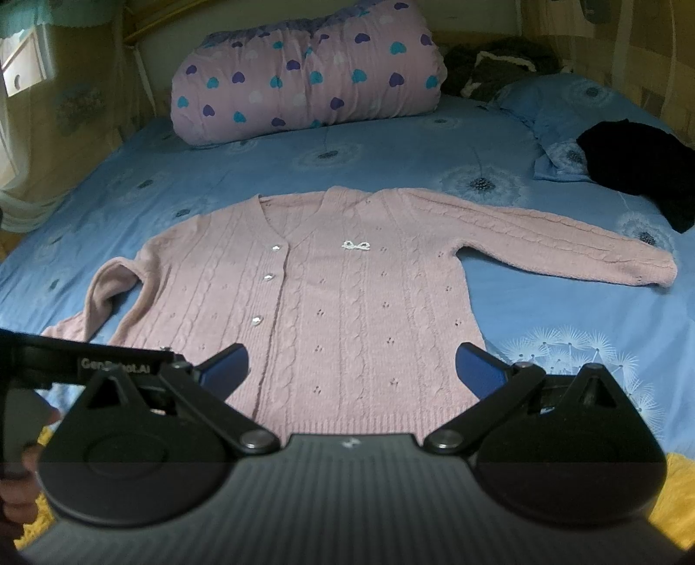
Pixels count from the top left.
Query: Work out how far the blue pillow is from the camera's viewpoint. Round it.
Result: approximately 0.64 metres
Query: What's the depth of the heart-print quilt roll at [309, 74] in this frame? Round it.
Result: approximately 0.76 metres
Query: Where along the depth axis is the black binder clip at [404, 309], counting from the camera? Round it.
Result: not in this picture
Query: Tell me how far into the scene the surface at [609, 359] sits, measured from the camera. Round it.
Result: approximately 0.23 metres
